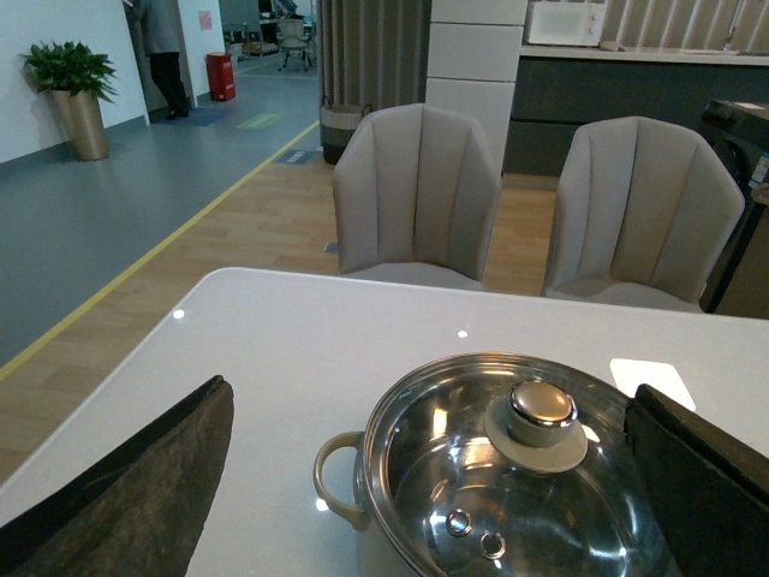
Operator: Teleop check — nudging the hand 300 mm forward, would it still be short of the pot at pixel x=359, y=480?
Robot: nope
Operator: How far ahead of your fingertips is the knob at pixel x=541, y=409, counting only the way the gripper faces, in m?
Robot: 0.157 m
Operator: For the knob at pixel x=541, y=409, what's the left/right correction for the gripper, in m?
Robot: 0.095 m to the right
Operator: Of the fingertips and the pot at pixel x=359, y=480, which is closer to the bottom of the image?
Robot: the pot at pixel x=359, y=480
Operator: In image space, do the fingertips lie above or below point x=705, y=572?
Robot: above
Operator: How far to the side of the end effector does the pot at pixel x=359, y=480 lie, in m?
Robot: 0.025 m to the left
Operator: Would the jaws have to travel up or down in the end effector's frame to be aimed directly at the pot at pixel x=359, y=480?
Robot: down
